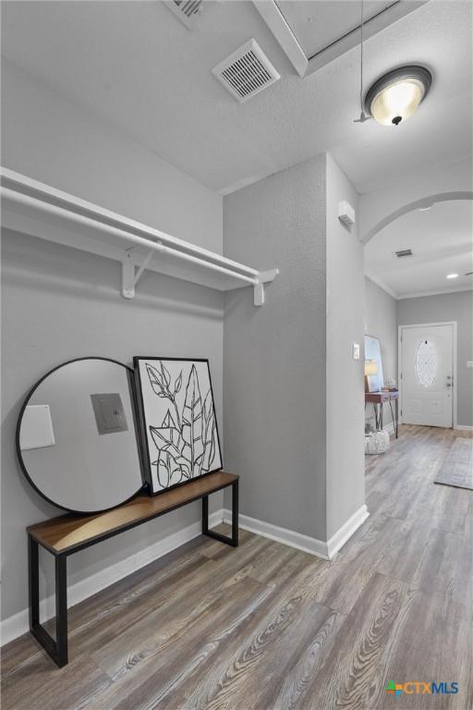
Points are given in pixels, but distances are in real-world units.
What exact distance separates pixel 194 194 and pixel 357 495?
8.53 feet

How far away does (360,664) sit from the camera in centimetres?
141

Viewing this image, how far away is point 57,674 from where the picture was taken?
1.35m

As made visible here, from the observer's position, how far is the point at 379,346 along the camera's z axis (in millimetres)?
6207

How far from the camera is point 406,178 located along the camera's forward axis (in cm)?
252

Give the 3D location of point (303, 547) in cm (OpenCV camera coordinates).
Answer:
(44, 127, 225)

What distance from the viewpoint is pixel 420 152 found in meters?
2.28

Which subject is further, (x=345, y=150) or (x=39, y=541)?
(x=345, y=150)

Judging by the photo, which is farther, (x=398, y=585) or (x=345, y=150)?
(x=345, y=150)

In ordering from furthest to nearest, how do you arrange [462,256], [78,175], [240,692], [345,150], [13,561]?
1. [462,256]
2. [345,150]
3. [78,175]
4. [13,561]
5. [240,692]

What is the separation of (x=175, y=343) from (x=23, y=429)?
3.47 ft

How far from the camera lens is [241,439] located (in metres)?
2.62

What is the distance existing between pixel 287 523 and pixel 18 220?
234 centimetres

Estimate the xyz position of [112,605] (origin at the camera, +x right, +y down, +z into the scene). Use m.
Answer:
(-0.63, 1.27, 1.74)

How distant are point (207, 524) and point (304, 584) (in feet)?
2.69

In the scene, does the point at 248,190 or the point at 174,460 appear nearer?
the point at 174,460

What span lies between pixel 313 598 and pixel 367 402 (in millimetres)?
4025

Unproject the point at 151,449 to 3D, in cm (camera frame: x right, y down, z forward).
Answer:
(-49, 55, 200)

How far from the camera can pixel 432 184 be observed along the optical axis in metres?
2.42

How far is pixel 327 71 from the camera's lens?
5.41ft

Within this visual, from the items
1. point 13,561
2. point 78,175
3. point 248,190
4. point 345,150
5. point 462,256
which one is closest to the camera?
point 13,561

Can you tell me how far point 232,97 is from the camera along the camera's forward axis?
1816mm

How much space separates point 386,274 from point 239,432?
4521 millimetres
